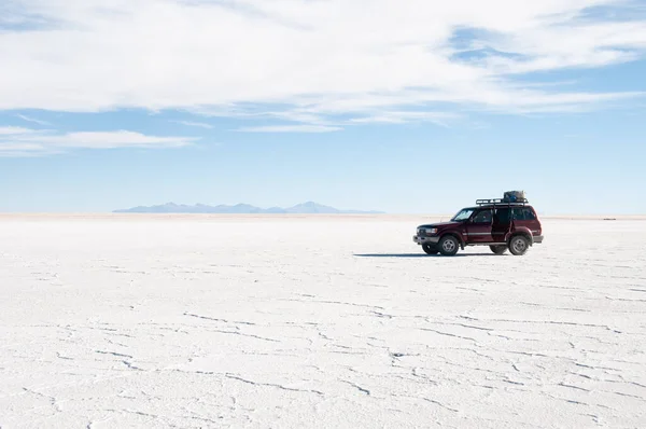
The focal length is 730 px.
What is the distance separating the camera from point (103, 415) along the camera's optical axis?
19.5 feet

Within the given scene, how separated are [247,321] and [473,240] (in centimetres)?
1494

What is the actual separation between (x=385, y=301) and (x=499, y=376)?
562cm

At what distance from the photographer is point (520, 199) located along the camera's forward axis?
25.1 meters

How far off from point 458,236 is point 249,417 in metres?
19.1

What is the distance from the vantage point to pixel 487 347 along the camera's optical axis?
871 cm

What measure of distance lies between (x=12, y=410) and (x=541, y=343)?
5.95 meters

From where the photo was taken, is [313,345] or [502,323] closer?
[313,345]

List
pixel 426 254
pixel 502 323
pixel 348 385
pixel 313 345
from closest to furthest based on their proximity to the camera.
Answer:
pixel 348 385
pixel 313 345
pixel 502 323
pixel 426 254

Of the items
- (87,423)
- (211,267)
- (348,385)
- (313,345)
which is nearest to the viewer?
(87,423)

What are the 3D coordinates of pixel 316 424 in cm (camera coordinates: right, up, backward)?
(-5, -162, -568)

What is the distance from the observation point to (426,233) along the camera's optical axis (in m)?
24.3

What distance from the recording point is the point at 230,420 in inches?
227

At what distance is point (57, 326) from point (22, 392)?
3.81 metres

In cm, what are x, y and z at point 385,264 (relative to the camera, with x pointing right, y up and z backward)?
(176, -140, -2056)

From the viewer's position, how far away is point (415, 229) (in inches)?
2296

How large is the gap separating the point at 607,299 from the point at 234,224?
6204 centimetres

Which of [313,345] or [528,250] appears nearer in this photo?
[313,345]

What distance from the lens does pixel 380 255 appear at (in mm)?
24266

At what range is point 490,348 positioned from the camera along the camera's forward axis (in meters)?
8.65

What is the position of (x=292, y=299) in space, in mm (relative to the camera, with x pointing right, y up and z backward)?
(-545, -1500, -13039)

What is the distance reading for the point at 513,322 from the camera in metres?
10.5

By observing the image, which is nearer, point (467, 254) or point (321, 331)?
point (321, 331)
